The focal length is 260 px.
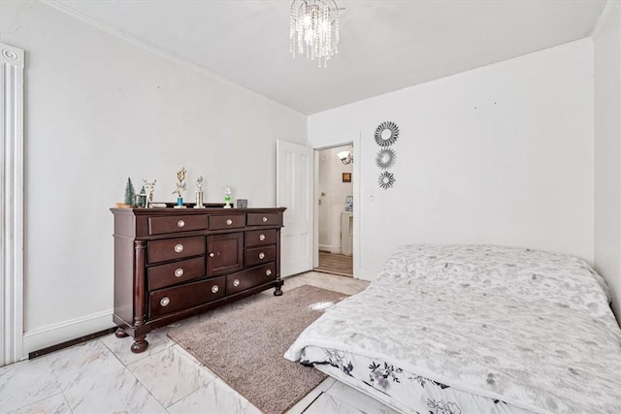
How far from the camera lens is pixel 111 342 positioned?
196cm

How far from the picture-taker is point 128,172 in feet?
7.41

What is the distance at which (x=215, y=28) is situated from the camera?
2.16m

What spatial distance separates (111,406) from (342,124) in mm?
3774

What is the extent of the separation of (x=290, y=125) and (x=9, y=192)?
121 inches

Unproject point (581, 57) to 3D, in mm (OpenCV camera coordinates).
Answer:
(2466, -1359, 2340)

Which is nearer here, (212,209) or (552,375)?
(552,375)

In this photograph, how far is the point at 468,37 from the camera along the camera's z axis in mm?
2289

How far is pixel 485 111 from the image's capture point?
2.77m

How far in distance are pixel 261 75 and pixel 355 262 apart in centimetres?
276

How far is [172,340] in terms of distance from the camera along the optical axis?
1978 mm

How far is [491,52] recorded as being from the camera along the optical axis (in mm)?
2535

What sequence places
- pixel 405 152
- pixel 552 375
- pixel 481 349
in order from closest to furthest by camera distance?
pixel 552 375 → pixel 481 349 → pixel 405 152

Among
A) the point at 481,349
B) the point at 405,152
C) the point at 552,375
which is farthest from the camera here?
the point at 405,152

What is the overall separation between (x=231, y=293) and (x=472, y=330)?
1.95 m

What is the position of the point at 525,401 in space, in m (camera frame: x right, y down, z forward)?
(0.77, 0.70, 0.92)

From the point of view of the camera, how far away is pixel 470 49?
249cm

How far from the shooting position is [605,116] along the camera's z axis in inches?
78.1

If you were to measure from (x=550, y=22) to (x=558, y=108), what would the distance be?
75cm

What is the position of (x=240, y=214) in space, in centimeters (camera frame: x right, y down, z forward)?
(-70, 8, 257)

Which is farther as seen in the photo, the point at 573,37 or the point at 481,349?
the point at 573,37

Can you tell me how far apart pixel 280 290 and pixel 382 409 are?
6.10 ft

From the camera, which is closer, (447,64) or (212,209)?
(212,209)
